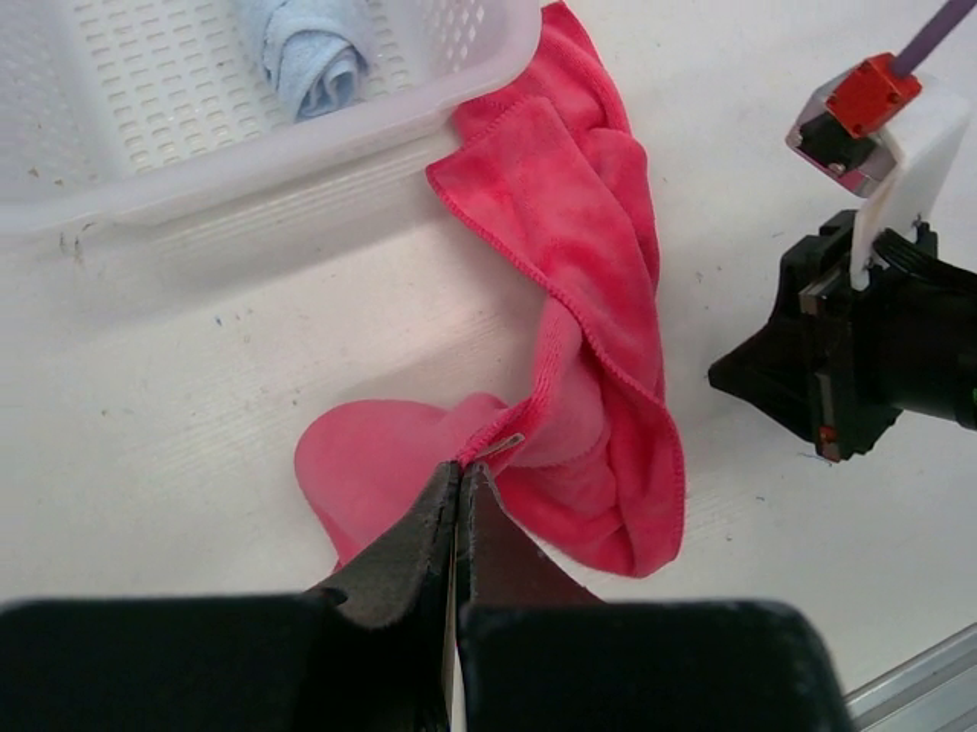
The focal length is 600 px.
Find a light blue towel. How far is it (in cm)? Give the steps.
Position in the image: (310, 46)
Endpoints: (255, 60), (371, 60)
Size in pixels = 371 − 255 = 116 px
Physical size ≈ 5.9 cm
Distance = focal length × physical size / size in pixels = 600 × 5.9 / 116 = 30.5 cm
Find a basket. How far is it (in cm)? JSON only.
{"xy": [141, 118], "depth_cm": 33.8}
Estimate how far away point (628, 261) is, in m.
0.306
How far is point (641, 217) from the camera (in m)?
0.331
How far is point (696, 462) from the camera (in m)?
0.359
